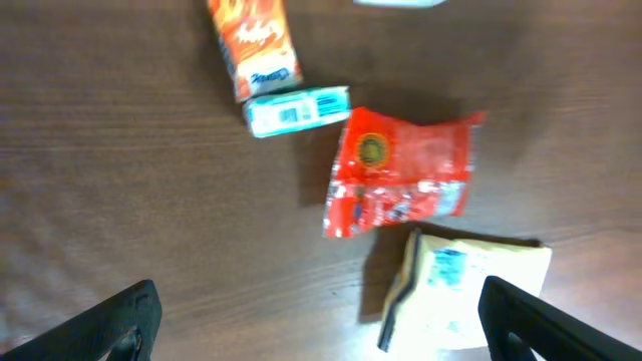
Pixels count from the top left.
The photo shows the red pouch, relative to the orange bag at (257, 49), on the right.
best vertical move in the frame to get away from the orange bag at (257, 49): down
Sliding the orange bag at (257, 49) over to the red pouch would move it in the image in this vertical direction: down.
